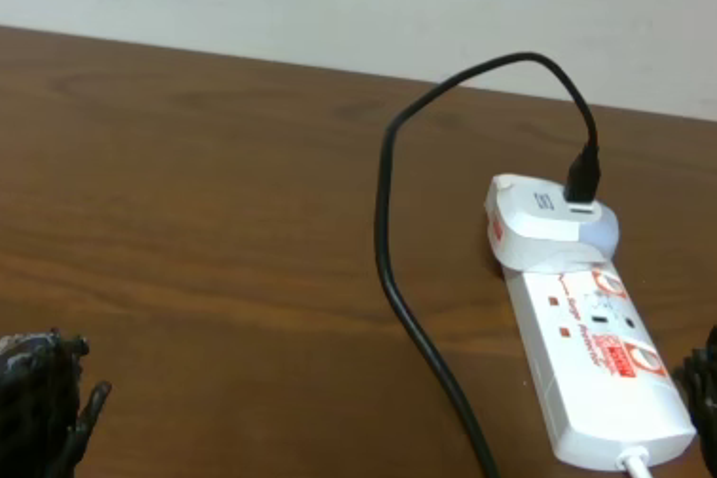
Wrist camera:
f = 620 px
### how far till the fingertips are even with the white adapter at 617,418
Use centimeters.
12.4 centimeters from the fingertips.

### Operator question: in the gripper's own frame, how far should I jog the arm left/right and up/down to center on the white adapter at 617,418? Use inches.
Go 4.1 inches right and 5.4 inches down.

